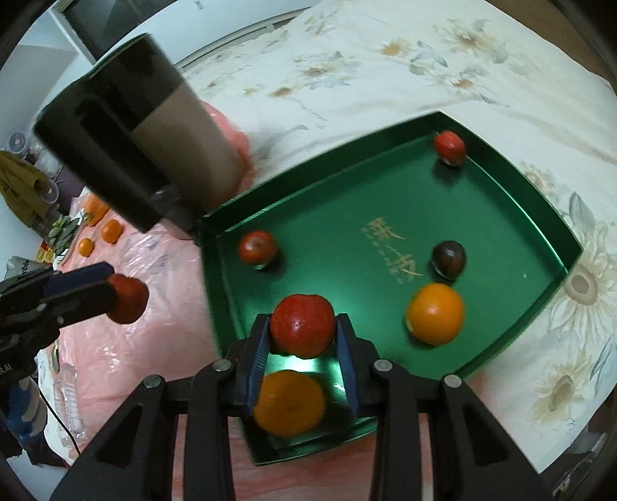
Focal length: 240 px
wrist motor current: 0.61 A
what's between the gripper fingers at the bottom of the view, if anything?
A round red fruit that looks like a tomato is between the fingers.
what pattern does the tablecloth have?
It has a floral print with pale flowers and leaves.
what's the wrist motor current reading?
0.61 A
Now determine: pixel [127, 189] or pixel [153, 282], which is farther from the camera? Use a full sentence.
Of the pair pixel [127, 189] and pixel [153, 282], the one farther out is pixel [153, 282].
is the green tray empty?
No, there are several round fruits on it.
